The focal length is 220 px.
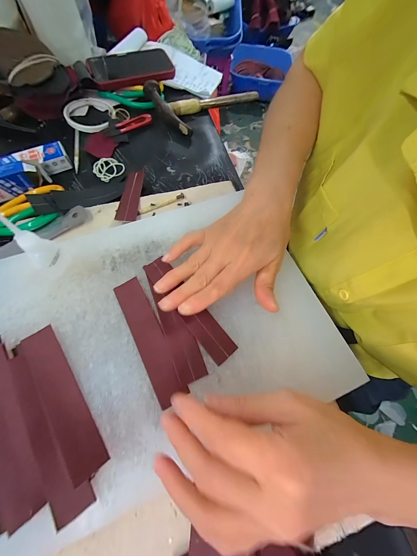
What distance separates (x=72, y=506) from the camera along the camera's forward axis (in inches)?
6.12

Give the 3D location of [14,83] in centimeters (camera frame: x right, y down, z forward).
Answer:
(-31.5, -31.5, 35.3)

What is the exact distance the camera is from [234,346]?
0.692 feet

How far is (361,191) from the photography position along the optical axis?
202mm

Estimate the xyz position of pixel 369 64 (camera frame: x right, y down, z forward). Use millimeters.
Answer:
(138, -183, 186)

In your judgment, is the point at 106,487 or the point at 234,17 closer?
the point at 106,487

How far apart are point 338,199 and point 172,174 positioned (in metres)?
0.26

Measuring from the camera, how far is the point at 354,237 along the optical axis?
209 millimetres

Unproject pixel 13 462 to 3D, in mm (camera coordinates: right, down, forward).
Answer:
(-146, 138, 163)

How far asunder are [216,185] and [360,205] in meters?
0.19

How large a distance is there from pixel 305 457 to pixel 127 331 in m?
0.17

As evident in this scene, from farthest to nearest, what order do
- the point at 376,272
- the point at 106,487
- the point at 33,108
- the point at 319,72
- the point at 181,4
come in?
the point at 181,4 → the point at 33,108 → the point at 319,72 → the point at 376,272 → the point at 106,487

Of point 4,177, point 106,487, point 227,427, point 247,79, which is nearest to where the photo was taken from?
point 227,427

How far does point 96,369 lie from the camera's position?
0.651ft

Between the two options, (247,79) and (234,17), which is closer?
(234,17)

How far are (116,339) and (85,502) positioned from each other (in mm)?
115

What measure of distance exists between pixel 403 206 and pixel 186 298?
0.644 ft

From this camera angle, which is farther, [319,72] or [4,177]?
[4,177]

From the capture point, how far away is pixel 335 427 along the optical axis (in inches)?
5.16

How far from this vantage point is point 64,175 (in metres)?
0.35

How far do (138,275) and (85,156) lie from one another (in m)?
0.27

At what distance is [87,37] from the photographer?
0.47 m

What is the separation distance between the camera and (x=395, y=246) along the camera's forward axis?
188 millimetres
